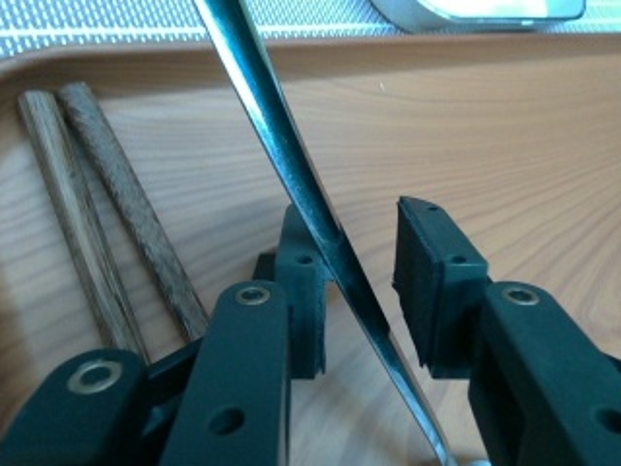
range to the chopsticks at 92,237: 4 in
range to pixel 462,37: 6 in
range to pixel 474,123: 6 in
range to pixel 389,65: 6 in
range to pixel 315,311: 3 in
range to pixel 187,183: 4 in
